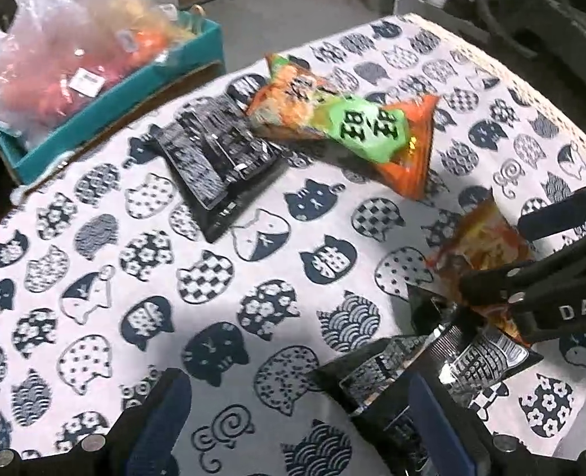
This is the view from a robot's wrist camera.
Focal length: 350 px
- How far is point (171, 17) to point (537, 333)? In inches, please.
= 22.3
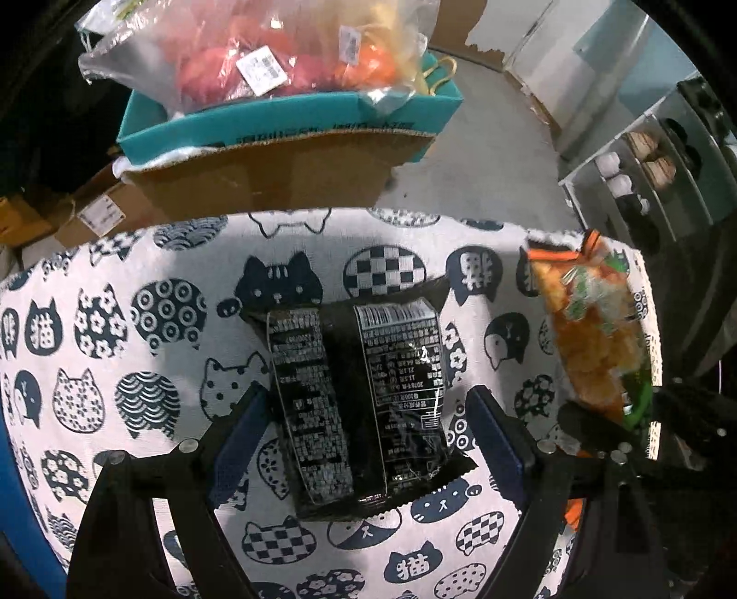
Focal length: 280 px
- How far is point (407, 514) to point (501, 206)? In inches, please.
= 31.6
